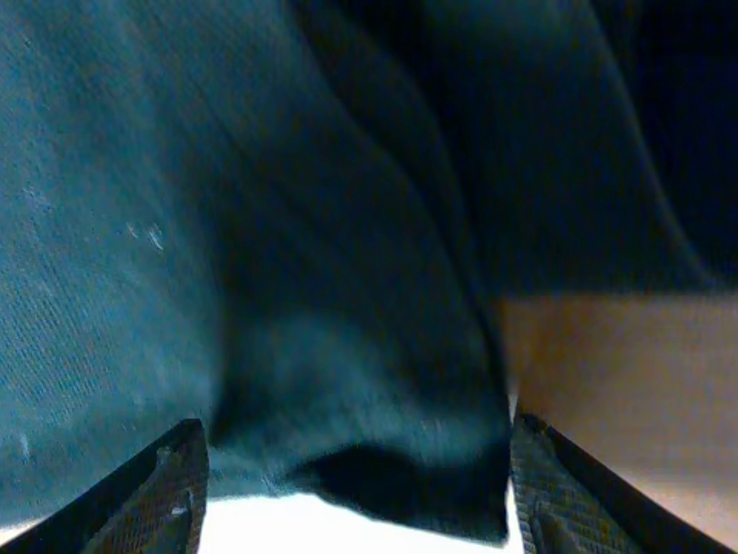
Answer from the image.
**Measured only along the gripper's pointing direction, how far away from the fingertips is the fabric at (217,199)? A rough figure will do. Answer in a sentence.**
Measured along the approach axis, the fingertips are short of the fabric at (217,199) by 2 cm.

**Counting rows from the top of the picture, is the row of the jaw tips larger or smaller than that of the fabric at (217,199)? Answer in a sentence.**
The row number is larger for the jaw tips.

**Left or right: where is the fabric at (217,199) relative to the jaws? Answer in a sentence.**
From the hand's current position, the fabric at (217,199) is to the left.

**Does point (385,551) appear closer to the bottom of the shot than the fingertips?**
Yes.

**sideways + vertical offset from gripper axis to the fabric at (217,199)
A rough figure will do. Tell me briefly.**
Move 3 cm left and 4 cm up.

